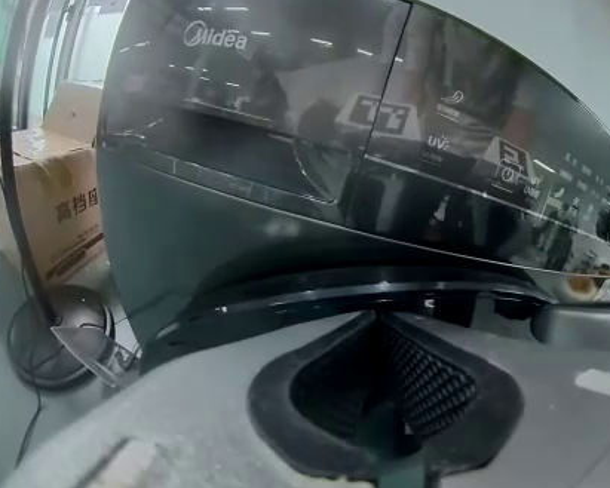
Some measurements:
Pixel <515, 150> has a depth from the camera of 3 in.
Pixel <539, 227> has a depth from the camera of 4 in.
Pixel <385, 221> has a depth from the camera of 5 in.
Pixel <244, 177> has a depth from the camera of 5 in.
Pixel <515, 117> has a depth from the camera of 3 in.
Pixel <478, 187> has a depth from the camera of 4 in.
